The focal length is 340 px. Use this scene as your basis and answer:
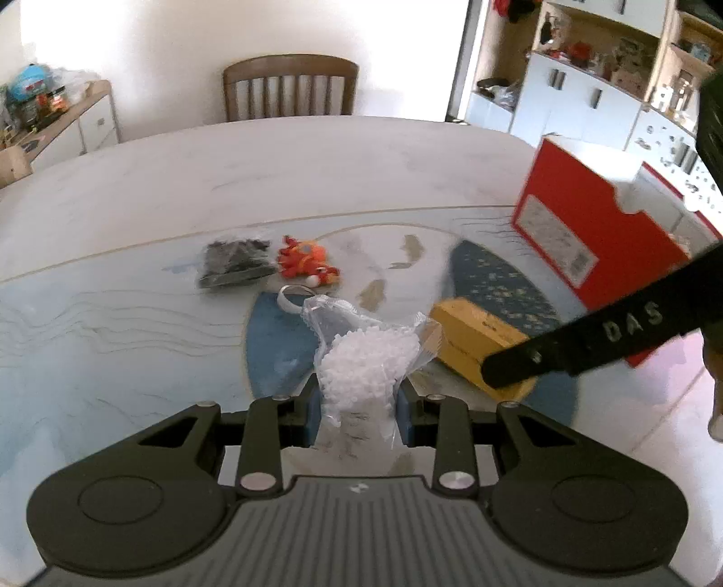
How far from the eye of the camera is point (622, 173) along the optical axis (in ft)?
1.13

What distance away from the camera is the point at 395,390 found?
0.437ft

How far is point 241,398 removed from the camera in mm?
178

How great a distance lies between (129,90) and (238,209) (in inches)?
39.39

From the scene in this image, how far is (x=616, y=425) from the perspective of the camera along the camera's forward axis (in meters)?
0.18

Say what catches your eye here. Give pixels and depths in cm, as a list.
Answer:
- wooden chair [288, 88]: 97.5 cm
- dark bag [232, 264]: 21.9 cm
- round white table [315, 162]: 37.4 cm
- orange plush keychain [305, 264]: 24.3 cm
- red box [596, 235]: 23.8 cm

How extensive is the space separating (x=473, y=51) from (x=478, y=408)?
124.02 inches

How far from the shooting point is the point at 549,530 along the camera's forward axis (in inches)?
1.61

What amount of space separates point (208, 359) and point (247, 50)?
1097 millimetres

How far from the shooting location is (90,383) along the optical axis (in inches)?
6.44

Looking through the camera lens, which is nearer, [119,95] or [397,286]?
[397,286]

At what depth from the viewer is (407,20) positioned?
35.19 inches

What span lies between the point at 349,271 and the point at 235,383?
12.1 cm

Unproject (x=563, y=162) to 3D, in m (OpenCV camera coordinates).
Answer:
(0.187, -0.126, 0.250)

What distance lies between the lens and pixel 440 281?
259 mm

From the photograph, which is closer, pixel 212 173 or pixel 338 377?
pixel 338 377

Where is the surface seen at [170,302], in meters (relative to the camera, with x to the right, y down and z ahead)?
(-0.136, 0.002, 0.216)

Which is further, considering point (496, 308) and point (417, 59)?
point (417, 59)
